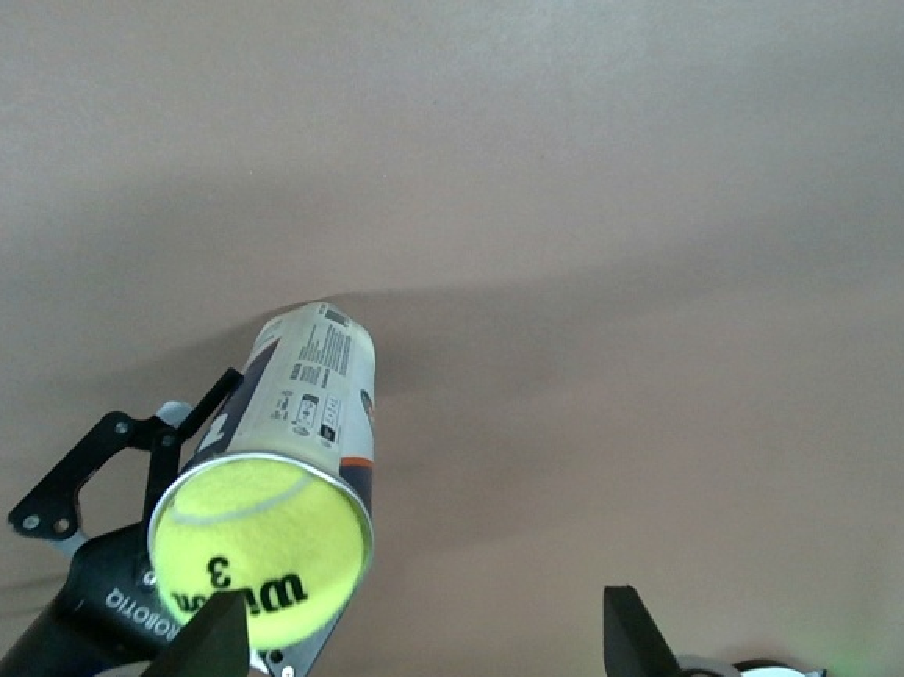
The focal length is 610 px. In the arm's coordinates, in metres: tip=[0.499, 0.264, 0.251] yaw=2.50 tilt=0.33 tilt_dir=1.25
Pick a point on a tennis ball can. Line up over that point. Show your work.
Tennis ball can: at (263, 516)
Spot straight below the gripper: (403, 309)
Error right in the picture ≈ -0.051 m
Error up in the picture ≈ -0.002 m
Picture right, in the arm's axes = (cos(yaw), sin(yaw)) = (cos(2.50), sin(2.50)) = (-0.801, 0.598)
Picture up, in the arm's axes = (-sin(yaw), cos(yaw)) = (-0.598, -0.801)
Move = error right * picture right + error up * picture up = -0.051 * (-0.801, 0.598) + (-0.002) * (-0.598, -0.801) = (0.042, -0.029) m
Goal = tip + move = (0.499, 0.264) + (0.042, -0.029) = (0.541, 0.235) m
Length of the move = sqrt(0.042^2 + (-0.029)^2) = 0.051 m
Already lined up (within 0.02 m)? 0.051 >= 0.02, so no
